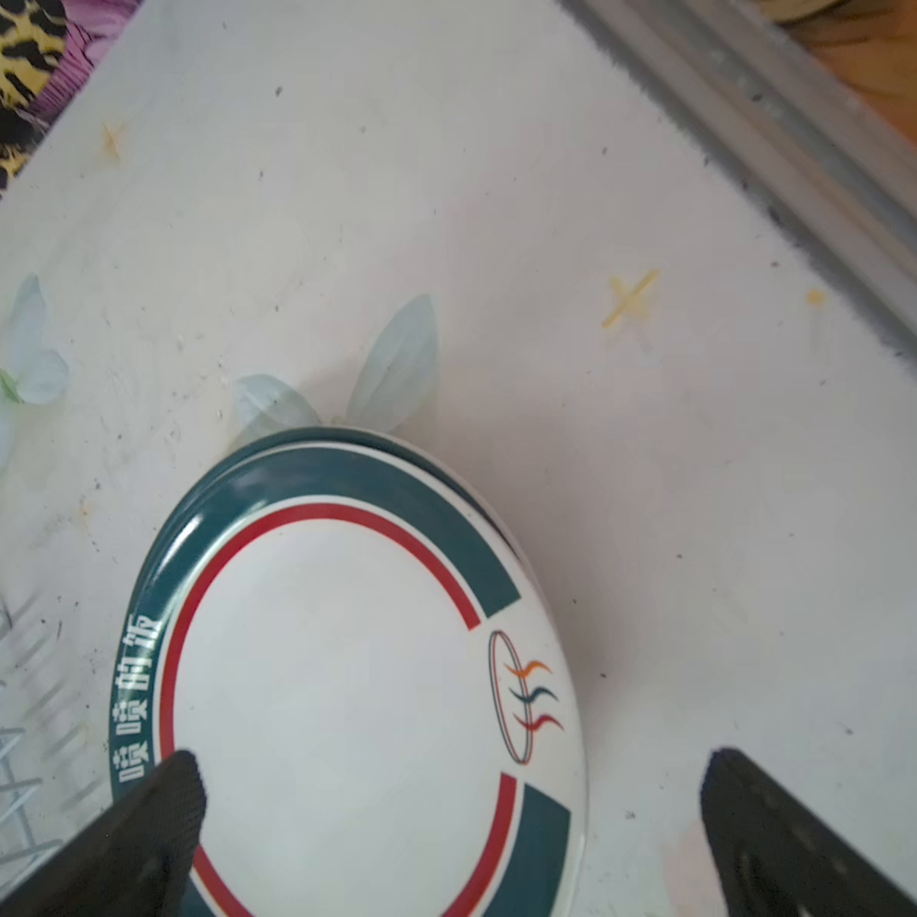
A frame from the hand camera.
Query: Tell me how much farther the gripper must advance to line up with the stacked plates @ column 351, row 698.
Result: Around 0.063 metres.
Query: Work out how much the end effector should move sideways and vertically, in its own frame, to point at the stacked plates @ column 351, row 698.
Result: 0.032 metres to the left, 0.051 metres down.
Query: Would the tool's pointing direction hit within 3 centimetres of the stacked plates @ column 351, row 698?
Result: No.
